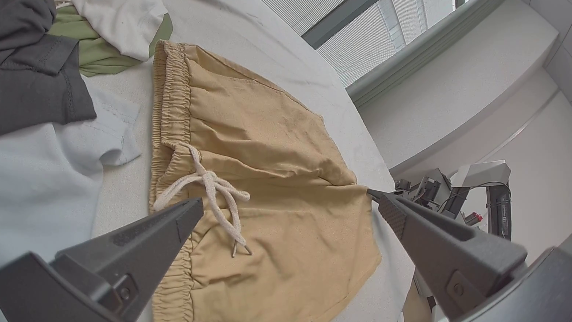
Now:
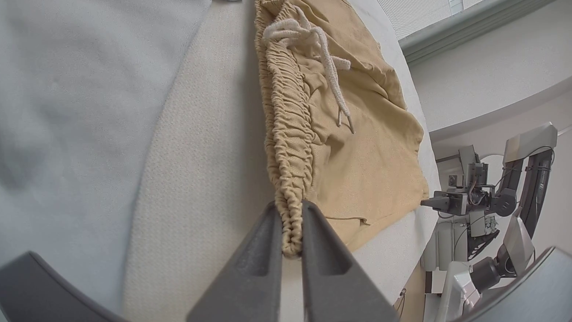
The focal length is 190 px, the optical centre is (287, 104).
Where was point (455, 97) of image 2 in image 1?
[411, 129]
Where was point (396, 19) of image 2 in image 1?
[343, 66]
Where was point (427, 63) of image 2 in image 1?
[379, 103]
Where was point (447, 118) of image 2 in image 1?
[408, 149]
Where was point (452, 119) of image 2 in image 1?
[412, 149]
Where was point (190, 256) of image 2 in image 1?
out of view
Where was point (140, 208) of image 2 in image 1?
out of view
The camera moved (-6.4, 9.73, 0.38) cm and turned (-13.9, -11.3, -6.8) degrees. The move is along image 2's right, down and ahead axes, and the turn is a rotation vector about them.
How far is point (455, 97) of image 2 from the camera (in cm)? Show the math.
Match in image 1: (411, 129)
Lens distortion: too large to triangulate
Estimated depth ≈ 149.1 cm
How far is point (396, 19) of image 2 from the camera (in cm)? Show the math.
Match in image 1: (343, 66)
Lens distortion: too large to triangulate
Estimated depth ≈ 143.5 cm
